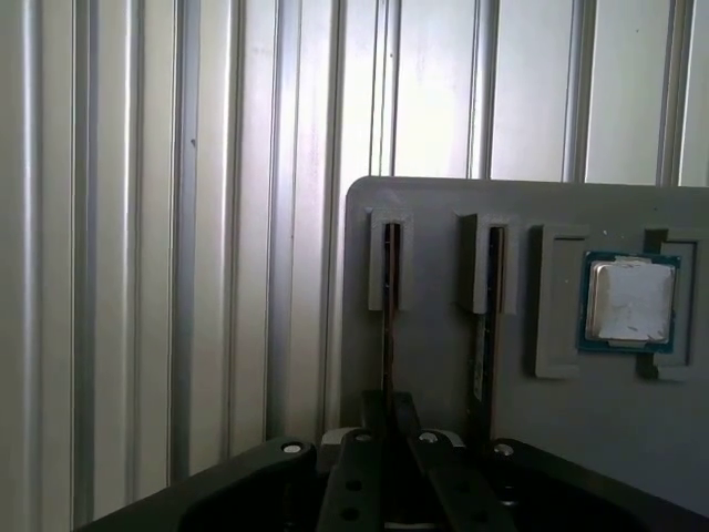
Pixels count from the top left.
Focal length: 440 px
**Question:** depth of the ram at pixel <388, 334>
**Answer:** 16.4 cm

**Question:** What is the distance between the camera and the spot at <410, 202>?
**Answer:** 17.0 cm

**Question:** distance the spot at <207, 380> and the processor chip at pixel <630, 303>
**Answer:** 16.8 cm

